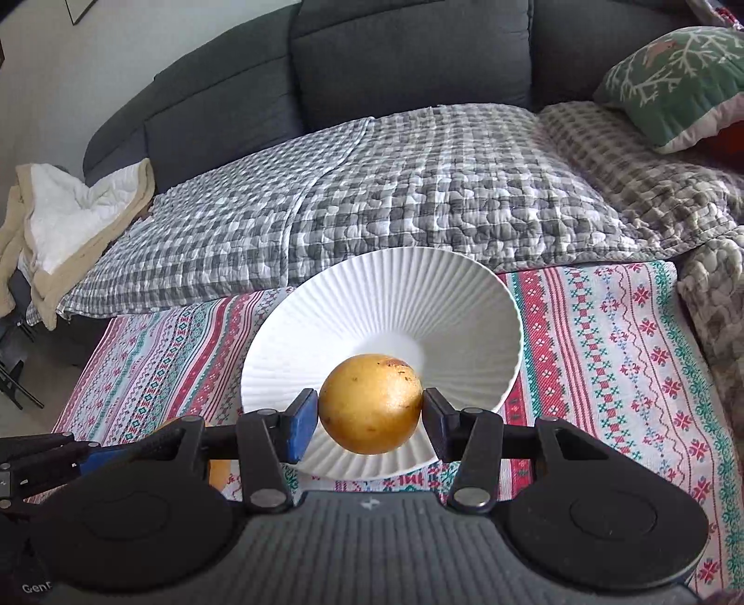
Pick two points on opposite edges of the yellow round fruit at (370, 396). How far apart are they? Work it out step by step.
True size ≈ 4.4 cm
Opposite edges: (370, 353), (370, 453)
Size in pixels = 453 - 353 = 100 px
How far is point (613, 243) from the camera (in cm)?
23.7
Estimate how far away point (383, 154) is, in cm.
48.2
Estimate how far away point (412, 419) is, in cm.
13.9
